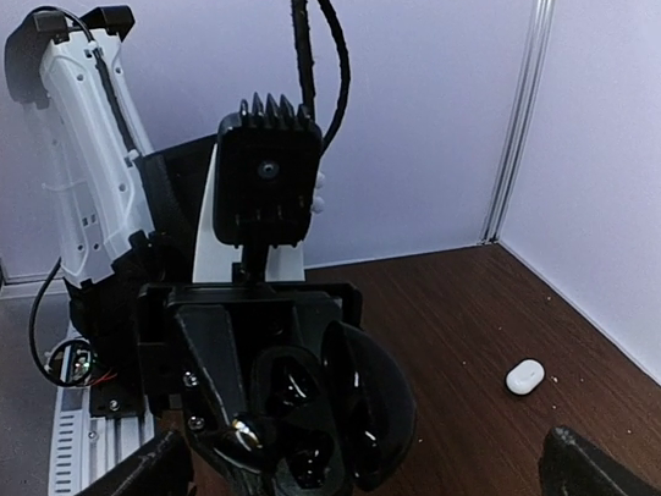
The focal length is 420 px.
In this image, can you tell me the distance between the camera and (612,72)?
560 mm

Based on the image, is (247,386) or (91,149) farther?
(91,149)

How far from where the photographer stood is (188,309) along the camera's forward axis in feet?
0.479

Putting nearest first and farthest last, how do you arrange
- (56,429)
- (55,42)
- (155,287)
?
1. (155,287)
2. (55,42)
3. (56,429)

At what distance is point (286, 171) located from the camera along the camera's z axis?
5.46 inches

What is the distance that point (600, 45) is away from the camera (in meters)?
0.570

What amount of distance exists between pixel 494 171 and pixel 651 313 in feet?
1.490

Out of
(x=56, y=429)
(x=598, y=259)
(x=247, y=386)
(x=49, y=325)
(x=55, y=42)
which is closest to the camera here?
(x=247, y=386)

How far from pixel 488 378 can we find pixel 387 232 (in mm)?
384

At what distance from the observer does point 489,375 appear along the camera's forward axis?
52.7cm

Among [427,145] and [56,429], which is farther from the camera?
[427,145]

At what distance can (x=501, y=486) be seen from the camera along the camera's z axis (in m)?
0.377

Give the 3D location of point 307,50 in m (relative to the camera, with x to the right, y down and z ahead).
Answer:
(-0.010, -0.078, 0.152)

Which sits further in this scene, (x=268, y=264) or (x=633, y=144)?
(x=633, y=144)

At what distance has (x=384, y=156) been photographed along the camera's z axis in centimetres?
73.5

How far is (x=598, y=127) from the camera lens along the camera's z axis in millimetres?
614

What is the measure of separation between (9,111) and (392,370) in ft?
2.131

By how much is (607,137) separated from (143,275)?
0.728m

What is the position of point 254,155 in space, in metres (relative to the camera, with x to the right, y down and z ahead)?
(-0.025, -0.030, 0.132)

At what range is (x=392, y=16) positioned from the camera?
59.8cm

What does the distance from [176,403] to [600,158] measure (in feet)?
2.448

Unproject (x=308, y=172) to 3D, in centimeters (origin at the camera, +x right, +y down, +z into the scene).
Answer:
(-0.8, -2.6, 14.1)

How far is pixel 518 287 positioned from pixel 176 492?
2.442ft
